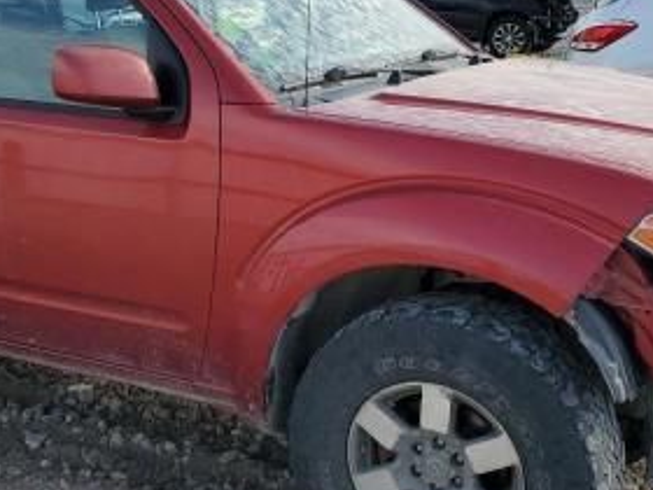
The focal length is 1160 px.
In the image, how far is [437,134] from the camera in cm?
306

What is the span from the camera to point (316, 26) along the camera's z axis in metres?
3.82

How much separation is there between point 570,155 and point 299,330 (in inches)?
35.7

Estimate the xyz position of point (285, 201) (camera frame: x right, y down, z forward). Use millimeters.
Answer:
(-113, -118, 3177)

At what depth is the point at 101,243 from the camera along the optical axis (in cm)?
343

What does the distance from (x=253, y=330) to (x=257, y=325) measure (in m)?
0.02

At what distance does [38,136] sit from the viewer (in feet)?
11.4

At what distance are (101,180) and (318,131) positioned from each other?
2.27 ft

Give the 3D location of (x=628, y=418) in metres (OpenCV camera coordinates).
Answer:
(0.82, 0.48, 3.31)

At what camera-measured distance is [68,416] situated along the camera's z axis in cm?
433

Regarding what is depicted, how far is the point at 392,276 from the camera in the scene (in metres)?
3.37

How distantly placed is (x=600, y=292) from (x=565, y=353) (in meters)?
0.21

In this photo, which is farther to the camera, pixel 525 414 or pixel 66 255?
pixel 66 255

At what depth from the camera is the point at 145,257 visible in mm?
3377

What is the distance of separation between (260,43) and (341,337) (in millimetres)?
942

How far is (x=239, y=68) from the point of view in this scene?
328cm

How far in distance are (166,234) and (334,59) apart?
2.74ft

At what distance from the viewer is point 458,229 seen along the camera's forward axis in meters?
2.98

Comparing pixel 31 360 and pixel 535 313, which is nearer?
pixel 535 313

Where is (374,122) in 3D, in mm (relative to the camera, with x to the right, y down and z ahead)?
(123, -326, 3135)
